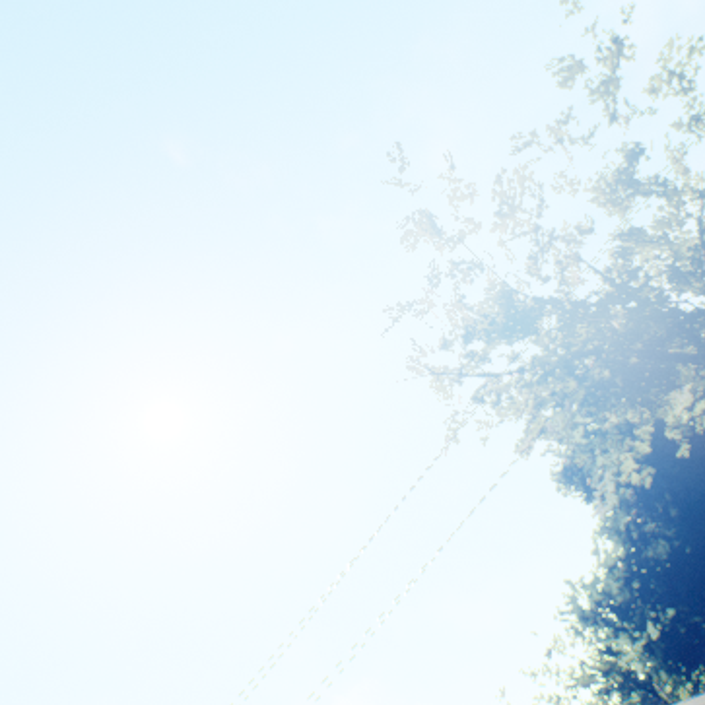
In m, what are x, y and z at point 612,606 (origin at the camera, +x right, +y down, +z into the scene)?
(16.18, 15.29, 38.63)

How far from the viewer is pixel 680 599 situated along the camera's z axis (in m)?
35.2

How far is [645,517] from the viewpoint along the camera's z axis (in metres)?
35.3

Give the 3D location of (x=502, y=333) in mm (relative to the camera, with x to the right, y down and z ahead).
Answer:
(4482, -663, 17907)

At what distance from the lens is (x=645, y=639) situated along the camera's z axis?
4315 centimetres

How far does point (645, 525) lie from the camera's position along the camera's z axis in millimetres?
37775

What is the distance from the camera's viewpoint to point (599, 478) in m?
43.4

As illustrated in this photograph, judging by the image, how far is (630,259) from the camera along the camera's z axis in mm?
17642

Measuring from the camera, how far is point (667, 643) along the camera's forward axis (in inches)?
1687

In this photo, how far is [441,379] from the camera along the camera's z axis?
2115 centimetres

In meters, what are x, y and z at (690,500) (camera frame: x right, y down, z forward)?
(19.85, 8.36, 35.81)

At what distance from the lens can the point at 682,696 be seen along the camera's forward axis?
66.4m
